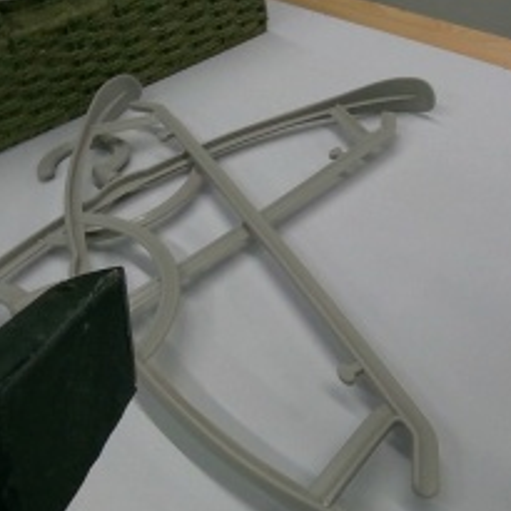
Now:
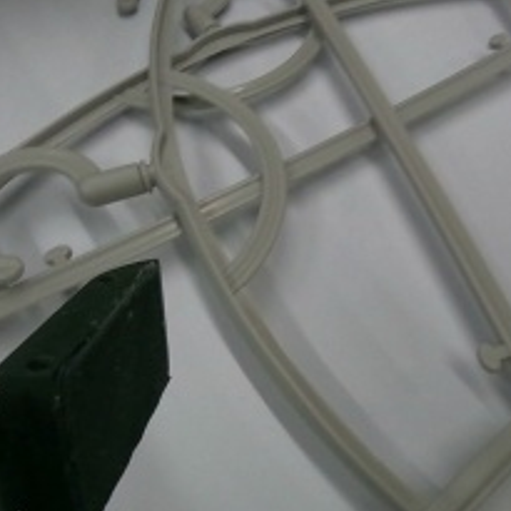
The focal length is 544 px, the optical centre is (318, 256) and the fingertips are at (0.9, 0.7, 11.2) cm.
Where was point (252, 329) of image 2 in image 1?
[159, 387]
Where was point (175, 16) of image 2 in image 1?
[85, 173]
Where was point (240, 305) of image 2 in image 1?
[148, 371]
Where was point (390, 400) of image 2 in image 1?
[276, 423]
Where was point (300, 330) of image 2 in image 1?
[201, 386]
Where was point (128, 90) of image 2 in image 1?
[49, 234]
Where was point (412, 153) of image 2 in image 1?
[277, 241]
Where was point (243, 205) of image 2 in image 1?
[147, 303]
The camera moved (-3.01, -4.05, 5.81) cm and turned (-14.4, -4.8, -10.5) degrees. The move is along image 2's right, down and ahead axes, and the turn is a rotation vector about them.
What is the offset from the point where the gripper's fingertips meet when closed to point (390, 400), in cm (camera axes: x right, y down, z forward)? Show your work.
Same point in image 1: (276, 423)
Lens distortion: small
Corrected for the turn = (276, 423) rotated by (14.4, 4.8, 10.5) degrees = (306, 276)
Parallax in y = 276 − 400 = -124 px
Pixels from centre = 276 − 256 = 20 px
Depth = (focal length × move down − pixels from centre × move ahead) ÷ parallax = (544 × (-4.05) − 20 × 5.81) ÷ (-124) = (-2203.2 − 116.2) ÷ (-124) = -2319.4 ÷ (-124) = 18.7 cm
Right of the camera = (x − centre x) × depth ÷ focal length = (390 − 318) × 18.7 ÷ 544 = 2.5 cm
Down from the camera = (y − centre y) × depth ÷ focal length = (400 − 256) × 18.7 ÷ 544 = 4.9 cm
Offset = (right, down, depth) − fingertips = (2.5, 4.9, 18.7) − (0.9, 0.7, 11.2) = (1.6, 4.2, 7.5) cm
Would closing now pinch that exact spot? no
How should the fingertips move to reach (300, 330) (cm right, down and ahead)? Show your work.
Same point in image 1: (201, 386)
Lens distortion: small
Corrected for the turn = (201, 386) rotated by (14.4, 4.8, 10.5) degrees = (241, 228)
Parallax in y = 228 − 330 = -102 px
Pixels from centre = 228 − 256 = -28 px
Depth = (focal length × move down − pixels from centre × move ahead) ÷ parallax = (544 × (-4.05) − (-28) × 5.81) ÷ (-102) = (-2203.2 − (-162.68)) ÷ (-102) = -2040.52 ÷ (-102) = 20.0 cm
Right of the camera = (x − centre x) × depth ÷ focal length = (300 − 318) × 20.0 ÷ 544 = -0.7 cm
Down from the camera = (y − centre y) × depth ÷ focal length = (330 − 256) × 20.0 ÷ 544 = 2.7 cm
Offset = (right, down, depth) − fingertips = (-0.7, 2.7, 20.0) − (0.9, 0.7, 11.2) = (-1.6, 2.0, 8.8) cm
Would closing now pinch that exact spot? no
